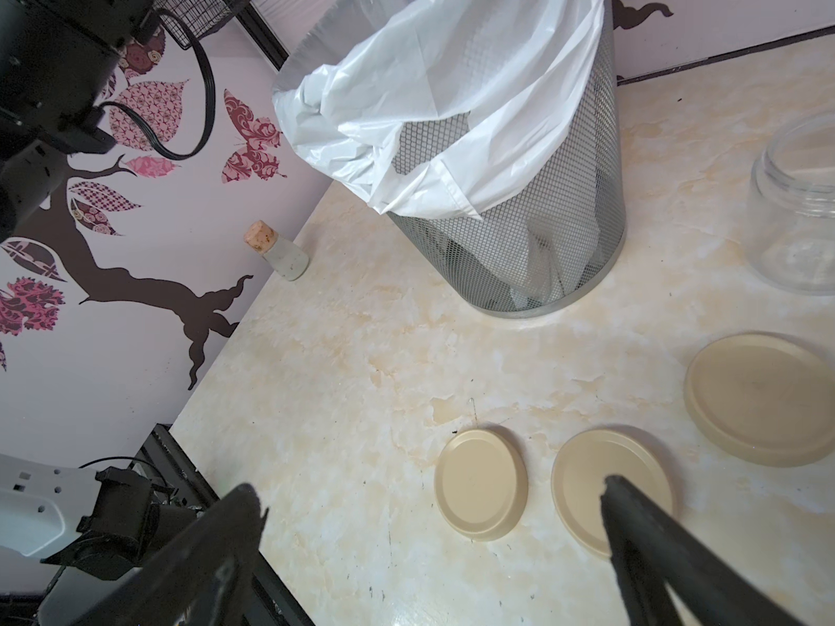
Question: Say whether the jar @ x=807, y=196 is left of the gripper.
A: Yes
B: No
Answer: B

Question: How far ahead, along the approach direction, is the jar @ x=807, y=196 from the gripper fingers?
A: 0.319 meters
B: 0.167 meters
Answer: B

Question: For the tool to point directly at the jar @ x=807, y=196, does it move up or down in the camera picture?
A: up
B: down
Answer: A

